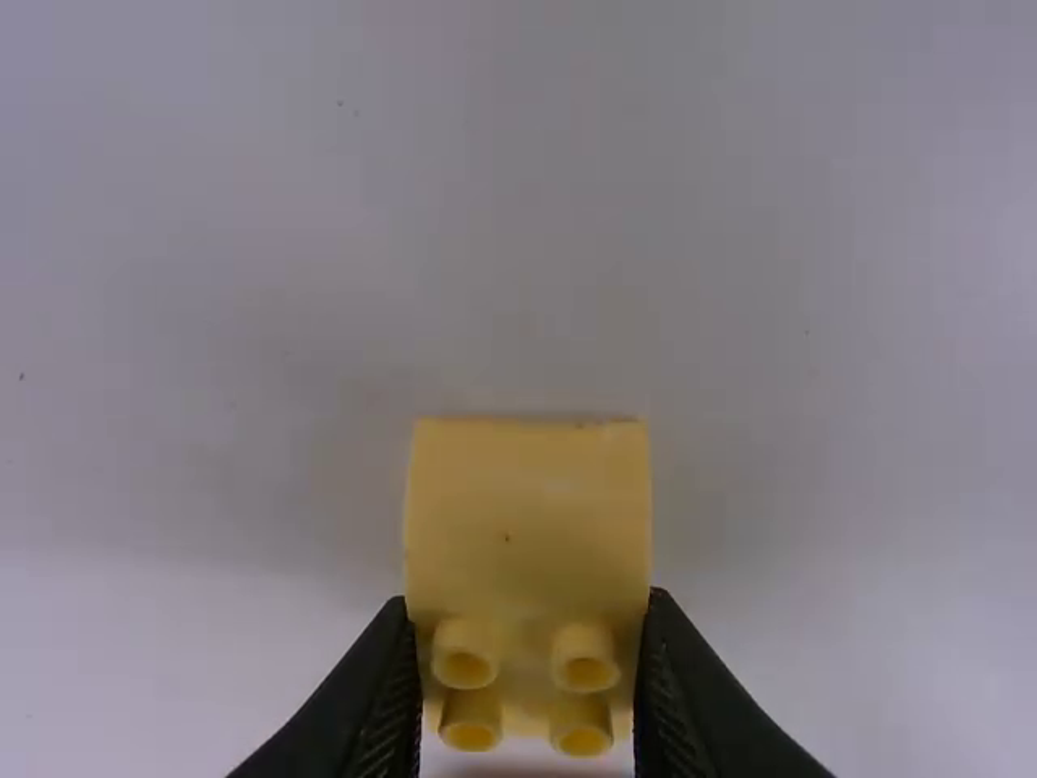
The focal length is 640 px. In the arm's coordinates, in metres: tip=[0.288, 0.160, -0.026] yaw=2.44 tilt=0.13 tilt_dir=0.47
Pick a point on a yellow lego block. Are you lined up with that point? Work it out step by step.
Yellow lego block: at (527, 519)
Spot straight below the gripper: (528, 571)
Offset right in the image ≈ 0.000 m
Offset up in the image ≈ 0.021 m
Image right, in the arm's axes = (cos(yaw), sin(yaw)) = (cos(2.44), sin(2.44)) = (-0.764, 0.645)
Image up, in the arm's axes = (-sin(yaw), cos(yaw)) = (-0.645, -0.764)
Move = offset right * image right + offset up * image up = 0.000 * (-0.764, 0.645) + 0.021 * (-0.645, -0.764) = (-0.014, -0.016) m
Target = tip + move = (0.288, 0.160) + (-0.014, -0.016) = (0.274, 0.144) m
Distance to move = sqrt((-0.014)^2 + (-0.016)^2) = 0.021 m
Lined up (within 0.02 m)? 0.021 >= 0.02, so no
